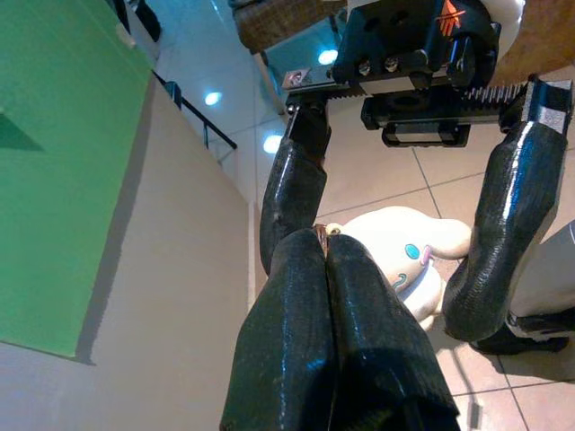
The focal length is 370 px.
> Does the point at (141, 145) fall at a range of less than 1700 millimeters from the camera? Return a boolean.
true
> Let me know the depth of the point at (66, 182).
463 millimeters
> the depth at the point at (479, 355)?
773 millimeters
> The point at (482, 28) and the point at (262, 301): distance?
107 millimeters
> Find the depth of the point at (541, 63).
1036 millimeters
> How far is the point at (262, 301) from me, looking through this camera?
68 millimeters
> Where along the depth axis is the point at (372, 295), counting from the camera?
65 millimeters
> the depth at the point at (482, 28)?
112 millimeters
